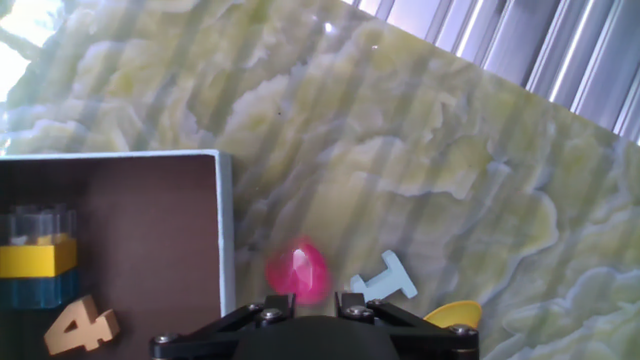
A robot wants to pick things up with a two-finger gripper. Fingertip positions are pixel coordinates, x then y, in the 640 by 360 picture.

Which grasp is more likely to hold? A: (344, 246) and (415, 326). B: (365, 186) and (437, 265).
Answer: A

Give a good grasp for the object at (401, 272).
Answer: [[361, 305], [414, 254]]

